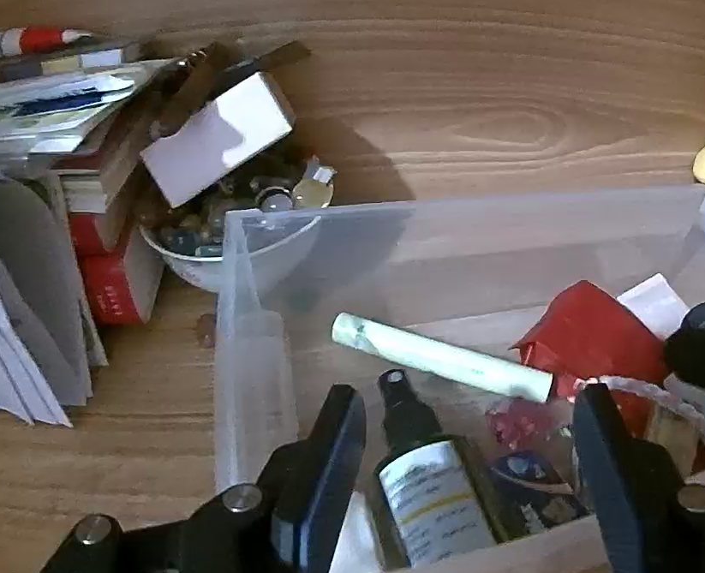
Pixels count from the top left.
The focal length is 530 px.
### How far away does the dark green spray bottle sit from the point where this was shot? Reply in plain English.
Seen from the camera, the dark green spray bottle lies at a depth of 15.9 centimetres.

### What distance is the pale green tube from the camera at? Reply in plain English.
The z-distance from the camera to the pale green tube is 23.6 centimetres.

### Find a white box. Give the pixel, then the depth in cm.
x=218, y=134, 23.7 centimetres

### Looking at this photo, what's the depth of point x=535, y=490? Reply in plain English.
The camera is separated from point x=535, y=490 by 18.5 centimetres.

